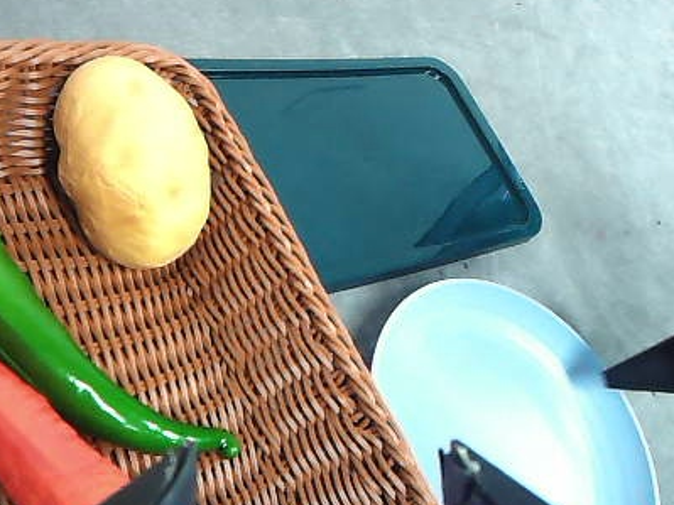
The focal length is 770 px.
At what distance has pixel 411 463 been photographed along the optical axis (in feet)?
1.055

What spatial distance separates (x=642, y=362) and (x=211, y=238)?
27.3cm

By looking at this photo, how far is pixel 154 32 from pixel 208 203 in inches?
6.81

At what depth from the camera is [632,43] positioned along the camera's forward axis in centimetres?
84.1

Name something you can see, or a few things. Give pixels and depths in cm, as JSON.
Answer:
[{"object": "yellow-orange potato", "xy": [132, 159], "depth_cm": 32.4}, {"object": "green chili pepper", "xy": [22, 330], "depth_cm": 29.3}, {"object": "wicker basket", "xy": [326, 414], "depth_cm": 33.7}, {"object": "dark tray", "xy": [369, 159], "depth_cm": 51.3}, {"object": "carrot", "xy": [4, 421], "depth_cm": 27.1}, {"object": "plate", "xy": [510, 414], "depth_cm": 45.9}]

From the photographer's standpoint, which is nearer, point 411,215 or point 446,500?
point 446,500

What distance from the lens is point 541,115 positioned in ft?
2.183

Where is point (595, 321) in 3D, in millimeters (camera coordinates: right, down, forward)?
(184, 50, 550)

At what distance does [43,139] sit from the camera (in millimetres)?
365

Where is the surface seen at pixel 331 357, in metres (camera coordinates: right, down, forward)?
(-0.002, 0.047, 0.339)

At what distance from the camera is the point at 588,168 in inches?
25.93

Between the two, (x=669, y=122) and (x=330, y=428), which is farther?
(x=669, y=122)

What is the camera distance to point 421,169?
0.536 meters

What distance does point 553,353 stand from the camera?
50.0cm

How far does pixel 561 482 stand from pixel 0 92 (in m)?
0.365

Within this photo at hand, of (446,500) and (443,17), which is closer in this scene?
(446,500)

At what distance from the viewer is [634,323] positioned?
57.4cm

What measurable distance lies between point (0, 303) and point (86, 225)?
0.199 feet
